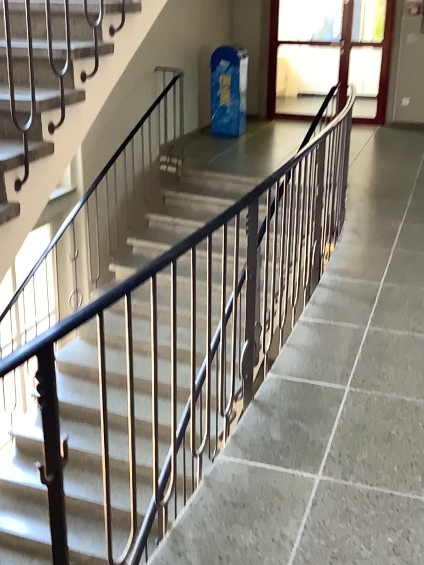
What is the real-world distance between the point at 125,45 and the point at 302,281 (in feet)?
4.72

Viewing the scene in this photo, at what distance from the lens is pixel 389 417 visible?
304cm

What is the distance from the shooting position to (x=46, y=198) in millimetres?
2757

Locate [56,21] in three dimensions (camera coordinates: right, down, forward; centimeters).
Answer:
(-65, -109, 304)

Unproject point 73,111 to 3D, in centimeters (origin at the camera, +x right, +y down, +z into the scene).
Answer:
(-55, -68, 292)

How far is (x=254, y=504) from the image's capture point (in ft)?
8.29

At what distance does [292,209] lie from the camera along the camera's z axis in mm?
3452

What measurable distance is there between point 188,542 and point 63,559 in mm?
591

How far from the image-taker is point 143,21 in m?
3.39

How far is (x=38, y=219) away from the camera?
2.72 meters

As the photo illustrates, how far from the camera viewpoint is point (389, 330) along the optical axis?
3832mm

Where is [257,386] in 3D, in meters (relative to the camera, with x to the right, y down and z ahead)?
(0.20, 0.46, 3.27)

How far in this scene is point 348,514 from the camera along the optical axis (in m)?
2.47

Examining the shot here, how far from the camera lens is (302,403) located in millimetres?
3144
